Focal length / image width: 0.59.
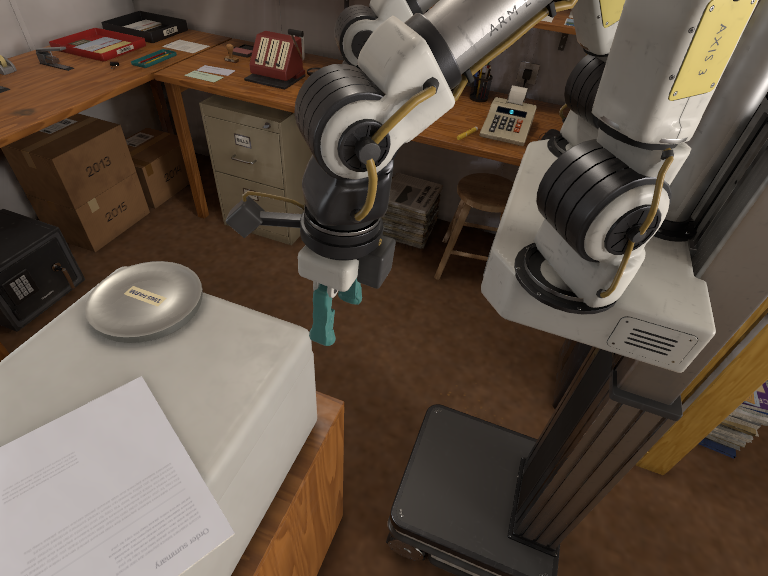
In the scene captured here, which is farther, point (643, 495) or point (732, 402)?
point (643, 495)

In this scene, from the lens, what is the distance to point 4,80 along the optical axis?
1.842m

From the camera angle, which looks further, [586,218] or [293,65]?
[293,65]

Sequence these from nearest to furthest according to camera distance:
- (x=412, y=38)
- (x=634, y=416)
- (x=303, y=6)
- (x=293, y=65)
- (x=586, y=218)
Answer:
(x=412, y=38), (x=586, y=218), (x=634, y=416), (x=293, y=65), (x=303, y=6)

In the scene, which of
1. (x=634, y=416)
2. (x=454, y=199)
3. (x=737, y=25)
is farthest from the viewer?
(x=454, y=199)

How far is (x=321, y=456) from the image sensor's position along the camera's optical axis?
965 mm

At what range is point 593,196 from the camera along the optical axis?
44.7 cm

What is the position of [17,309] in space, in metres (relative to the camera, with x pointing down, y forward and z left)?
(0.086, 1.865, 1.472)

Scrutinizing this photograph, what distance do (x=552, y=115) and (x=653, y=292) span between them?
1627 mm

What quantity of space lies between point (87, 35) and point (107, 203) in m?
0.820

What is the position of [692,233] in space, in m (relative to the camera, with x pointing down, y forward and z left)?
(-0.075, 0.641, -0.426)

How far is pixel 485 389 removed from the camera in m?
1.845

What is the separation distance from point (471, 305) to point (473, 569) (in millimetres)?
1176

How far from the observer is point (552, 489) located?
3.325ft

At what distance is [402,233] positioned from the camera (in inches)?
95.99

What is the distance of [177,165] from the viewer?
262.5cm

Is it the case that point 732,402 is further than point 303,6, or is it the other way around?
point 303,6

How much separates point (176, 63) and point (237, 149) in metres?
0.473

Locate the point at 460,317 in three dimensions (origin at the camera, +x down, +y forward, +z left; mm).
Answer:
(135, 2121, -350)

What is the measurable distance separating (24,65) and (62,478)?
2147 mm

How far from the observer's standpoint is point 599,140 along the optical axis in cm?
48.1

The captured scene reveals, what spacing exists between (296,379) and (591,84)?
25.91 inches

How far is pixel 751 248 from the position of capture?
0.554 metres
